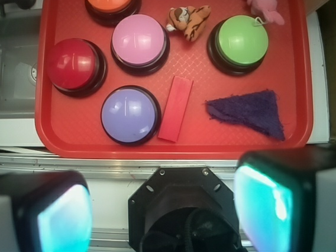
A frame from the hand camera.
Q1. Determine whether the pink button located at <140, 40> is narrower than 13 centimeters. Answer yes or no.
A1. yes

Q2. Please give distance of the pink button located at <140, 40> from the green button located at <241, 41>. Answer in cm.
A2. 13.9 centimeters

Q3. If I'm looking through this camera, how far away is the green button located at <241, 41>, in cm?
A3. 26.2 centimeters

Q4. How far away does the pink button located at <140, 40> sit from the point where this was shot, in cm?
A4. 27.0 centimeters

